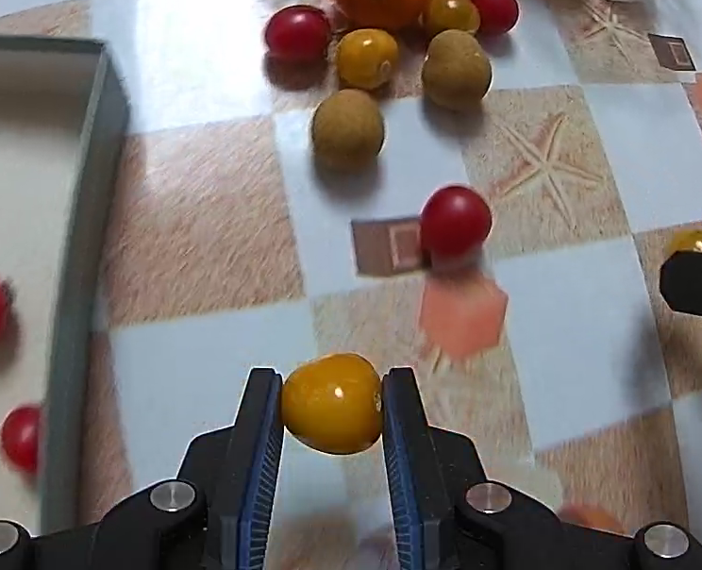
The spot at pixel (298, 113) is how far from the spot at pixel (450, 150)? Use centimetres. 5.6 centimetres
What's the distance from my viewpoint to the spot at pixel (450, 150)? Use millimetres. 203 millimetres
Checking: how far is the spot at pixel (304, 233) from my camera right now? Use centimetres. 18.8 centimetres
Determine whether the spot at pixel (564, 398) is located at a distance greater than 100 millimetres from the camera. Yes
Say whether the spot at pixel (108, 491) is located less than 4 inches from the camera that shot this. No
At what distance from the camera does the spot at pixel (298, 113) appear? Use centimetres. 19.7 centimetres
